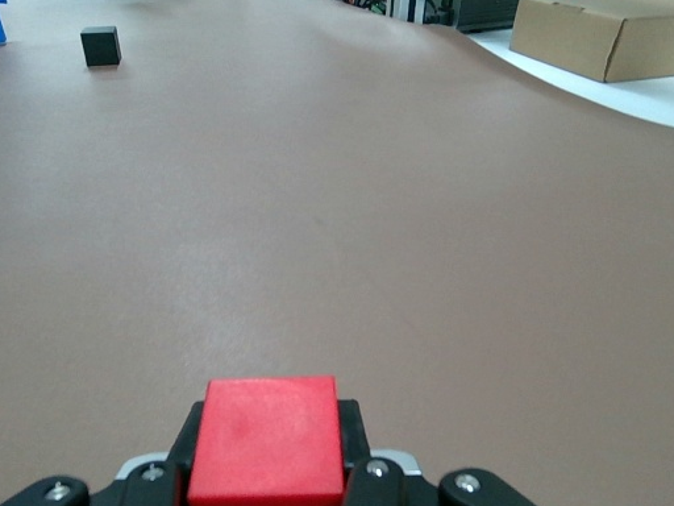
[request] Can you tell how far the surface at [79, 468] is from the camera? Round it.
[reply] 0.16 meters
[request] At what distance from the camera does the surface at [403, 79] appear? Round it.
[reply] 0.53 meters
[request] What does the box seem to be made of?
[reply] The box seems to be made of brown cardboard.
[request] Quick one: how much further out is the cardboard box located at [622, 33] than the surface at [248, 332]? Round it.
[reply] 0.33 meters
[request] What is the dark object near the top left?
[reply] A small black cube
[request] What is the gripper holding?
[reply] The gripper is holding a red block.
